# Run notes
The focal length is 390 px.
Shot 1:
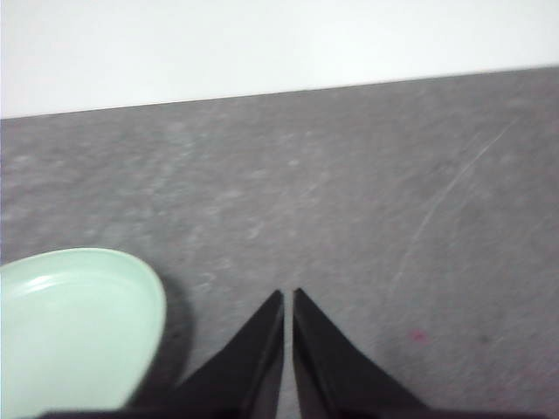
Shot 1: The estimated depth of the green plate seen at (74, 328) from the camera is 28.9 cm.
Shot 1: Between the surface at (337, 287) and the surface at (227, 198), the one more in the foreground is the surface at (337, 287).
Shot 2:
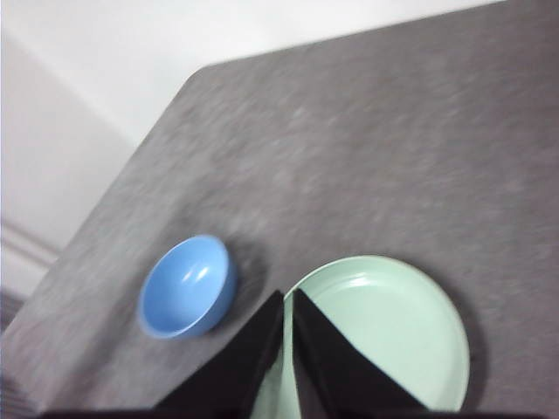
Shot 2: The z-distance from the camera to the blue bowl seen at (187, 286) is 56.0 cm.
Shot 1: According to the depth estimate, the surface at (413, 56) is 68.3 cm from the camera.
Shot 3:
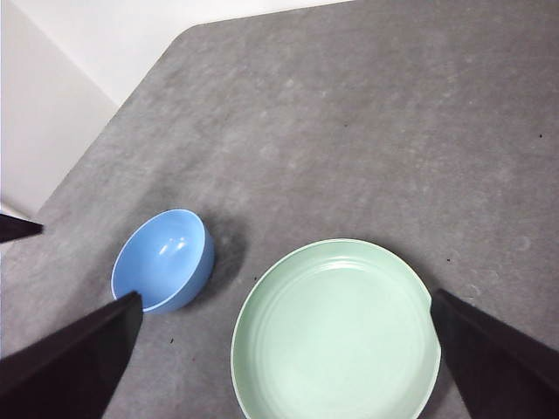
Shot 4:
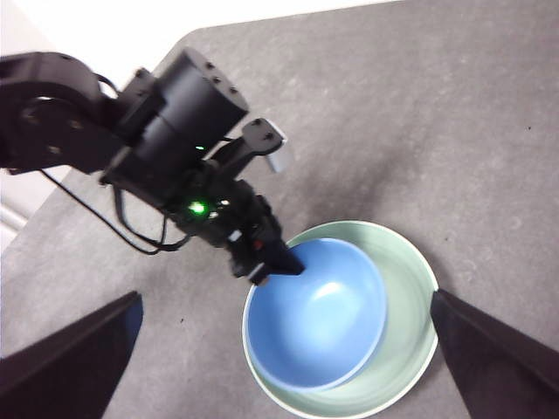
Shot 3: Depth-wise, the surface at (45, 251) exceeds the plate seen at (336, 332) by 31.1 cm.
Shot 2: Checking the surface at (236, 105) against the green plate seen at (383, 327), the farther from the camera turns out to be the surface at (236, 105).
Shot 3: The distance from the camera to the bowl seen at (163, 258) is 54.5 cm.
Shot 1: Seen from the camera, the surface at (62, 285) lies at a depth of 32.5 cm.
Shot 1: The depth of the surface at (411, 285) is 28.6 cm.
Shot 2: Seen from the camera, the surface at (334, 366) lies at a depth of 7.8 cm.
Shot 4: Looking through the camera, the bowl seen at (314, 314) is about 40.0 cm away.
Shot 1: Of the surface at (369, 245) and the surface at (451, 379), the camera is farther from the surface at (369, 245).
